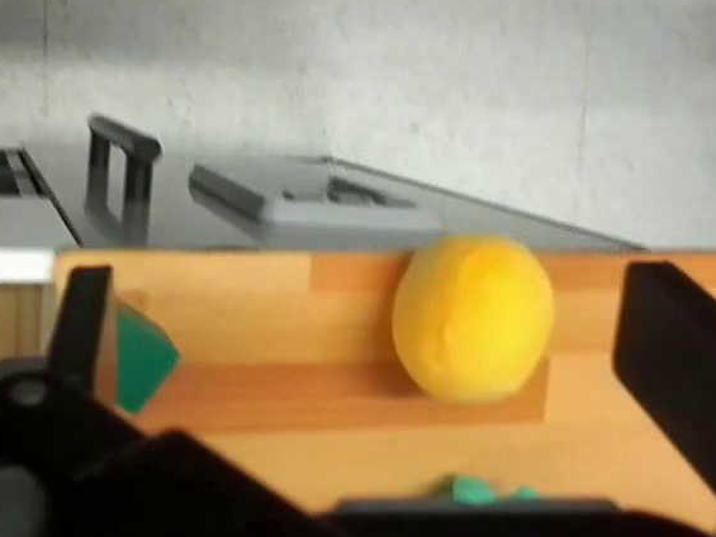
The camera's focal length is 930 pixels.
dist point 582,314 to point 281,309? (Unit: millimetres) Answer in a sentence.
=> Point 582,314 and point 281,309 are 147 mm apart.
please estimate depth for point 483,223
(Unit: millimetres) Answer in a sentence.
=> The camera is separated from point 483,223 by 577 mm.
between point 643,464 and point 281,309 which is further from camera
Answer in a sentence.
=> Between point 643,464 and point 281,309, the object deeper in the scene is point 643,464.
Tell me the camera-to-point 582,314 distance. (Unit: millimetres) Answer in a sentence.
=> The depth of point 582,314 is 462 mm.
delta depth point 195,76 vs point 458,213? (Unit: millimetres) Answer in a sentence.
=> In this image, point 195,76 is behind point 458,213 by roughly 321 mm.
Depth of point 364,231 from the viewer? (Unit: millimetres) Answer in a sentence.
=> Seen from the camera, point 364,231 lies at a depth of 519 mm.
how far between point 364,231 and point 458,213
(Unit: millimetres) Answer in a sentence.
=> The straight-line distance between point 364,231 and point 458,213 is 116 mm.
